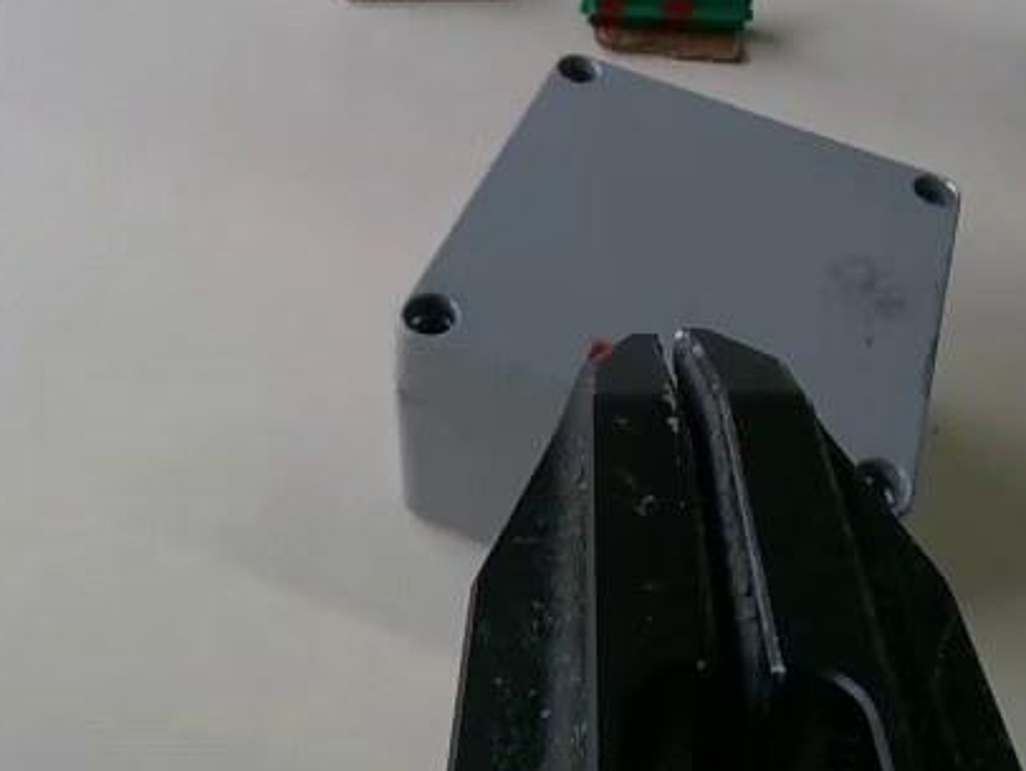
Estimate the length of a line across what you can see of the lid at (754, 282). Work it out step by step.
Actual size ≈ 7.4 cm
Opposite edges: (474, 197), (935, 338)
Apparent size = √((935 - 474)² + (338 - 197)²) = 482 px
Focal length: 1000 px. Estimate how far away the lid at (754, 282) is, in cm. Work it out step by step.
Depth = focal length × actual size / apparent size = 1000 × 7.4 / 482 = 15.4 cm
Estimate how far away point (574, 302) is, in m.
0.147
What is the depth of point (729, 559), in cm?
6.5
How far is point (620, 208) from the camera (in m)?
0.160
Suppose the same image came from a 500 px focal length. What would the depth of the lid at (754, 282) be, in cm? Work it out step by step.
Depth = focal length × actual size / apparent size = 500 × 7.4 / 482 = 7.7 cm
